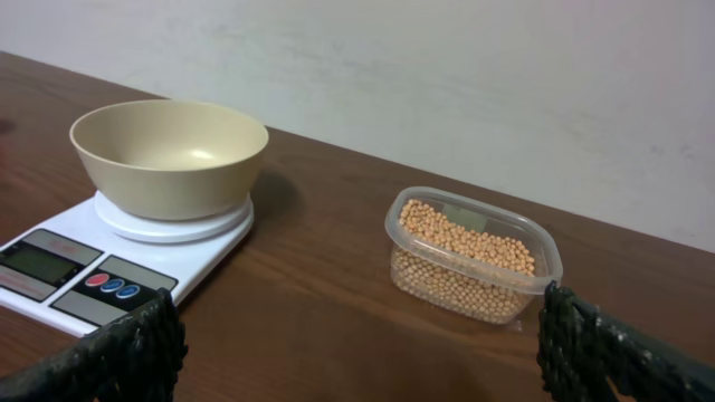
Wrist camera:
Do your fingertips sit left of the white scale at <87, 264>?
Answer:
Nope
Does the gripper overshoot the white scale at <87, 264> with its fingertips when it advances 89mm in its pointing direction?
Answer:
Nope
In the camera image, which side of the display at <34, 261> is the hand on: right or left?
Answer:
Right
